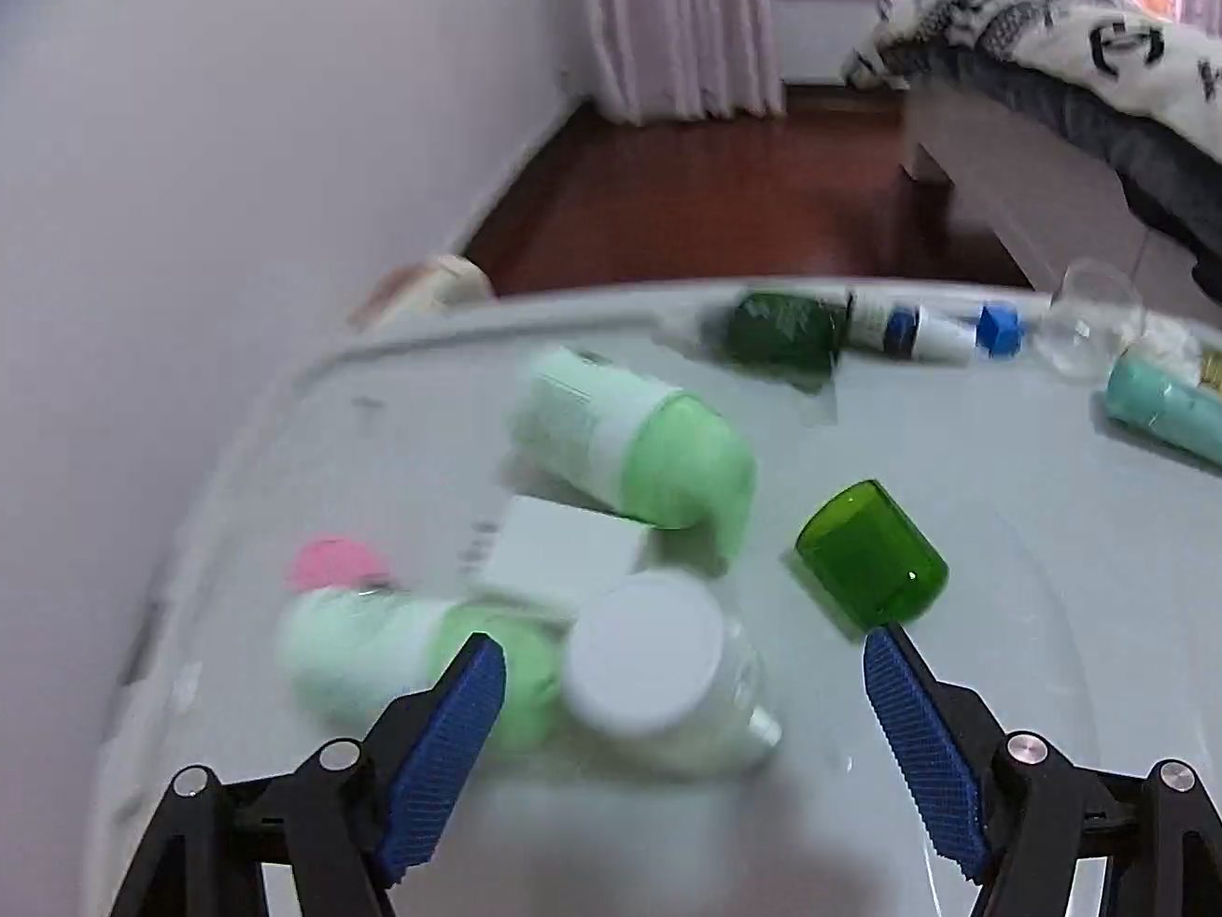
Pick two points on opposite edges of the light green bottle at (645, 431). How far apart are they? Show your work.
True span ≈ 4.5 cm
Endpoints: (612, 508), (667, 384)
Apparent span = √((667 - 612)² + (508 - 384)²) = 136 px
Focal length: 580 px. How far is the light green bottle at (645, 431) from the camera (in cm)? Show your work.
Distance from the camera = focal length × true span / apparent span = 580 × 4.5 / 136 = 19.2 cm
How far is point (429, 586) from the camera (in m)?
0.203
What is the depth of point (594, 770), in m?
0.158
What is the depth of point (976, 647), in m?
0.167
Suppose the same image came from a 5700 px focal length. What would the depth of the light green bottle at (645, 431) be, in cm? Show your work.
Distance from the camera = focal length × true span / apparent span = 5700 × 4.5 / 136 = 188.6 cm
